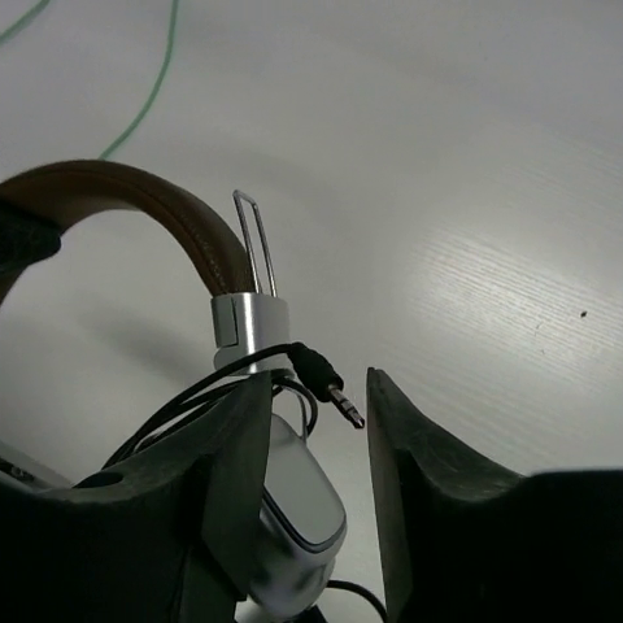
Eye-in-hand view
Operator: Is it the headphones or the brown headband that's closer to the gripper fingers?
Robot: Nearer: the headphones
